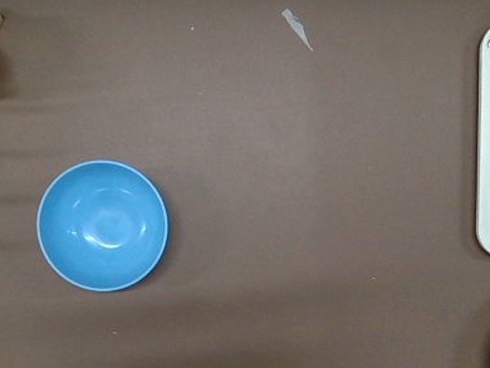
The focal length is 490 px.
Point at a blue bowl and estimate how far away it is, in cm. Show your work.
Location: (101, 221)
Endpoints: (37, 226), (167, 226)
Apparent size = 167 − 37 = 130 px
Real size ≈ 13.3 cm
Depth = focal length × real size / apparent size = 490 × 13.3 / 130 = 50.1 cm
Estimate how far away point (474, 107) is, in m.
0.541
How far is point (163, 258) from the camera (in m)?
0.551
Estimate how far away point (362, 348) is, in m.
0.557
